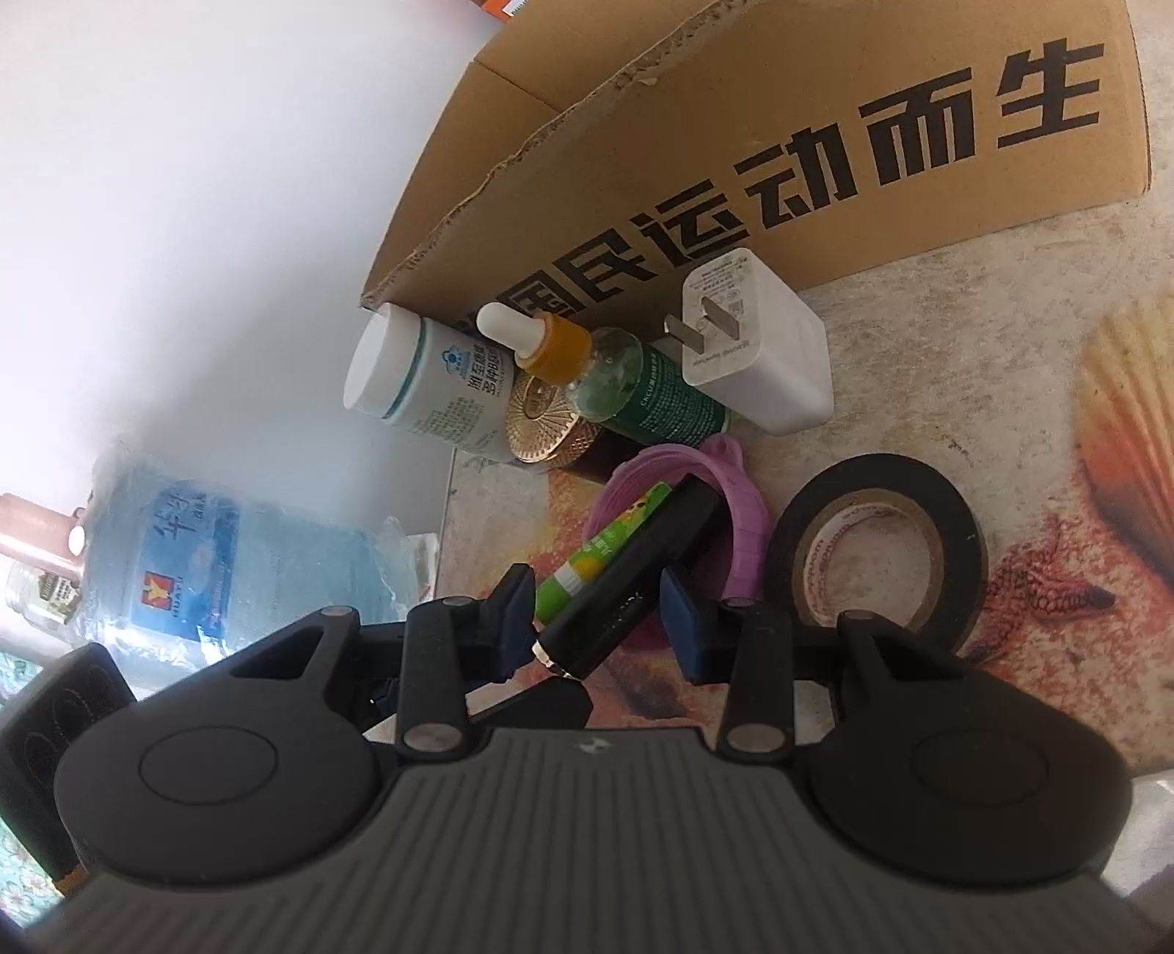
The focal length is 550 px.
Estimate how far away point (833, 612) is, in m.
0.149
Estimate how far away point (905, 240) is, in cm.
15.0
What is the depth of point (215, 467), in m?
0.696
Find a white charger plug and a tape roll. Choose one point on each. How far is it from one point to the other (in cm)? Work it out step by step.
White charger plug: at (756, 346), depth ~ 14.2 cm
Tape roll: at (853, 492), depth ~ 14.2 cm
Offset in the image plane ~ 4.9 cm
Depth offset = 14.2 - 14.2 = 0.0 cm
Total distance = sqrt(offset in the image plane**2 + depth offset**2) = sqrt(4.9**2 + 0.0**2) = 4.9 cm
